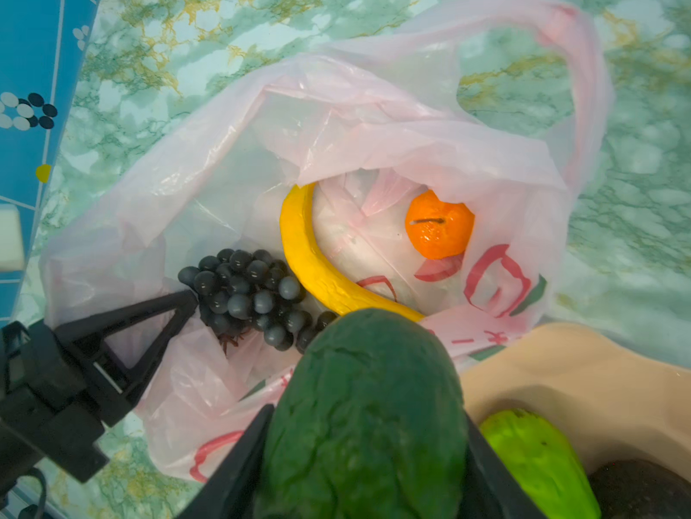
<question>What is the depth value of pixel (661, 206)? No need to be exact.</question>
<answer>0.20 m</answer>
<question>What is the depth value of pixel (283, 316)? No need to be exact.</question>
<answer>0.25 m</answer>
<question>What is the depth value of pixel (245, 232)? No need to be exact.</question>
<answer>0.30 m</answer>
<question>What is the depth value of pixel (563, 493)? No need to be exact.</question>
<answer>0.15 m</answer>
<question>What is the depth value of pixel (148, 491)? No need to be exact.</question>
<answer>0.32 m</answer>
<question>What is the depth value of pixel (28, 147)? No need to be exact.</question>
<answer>0.44 m</answer>
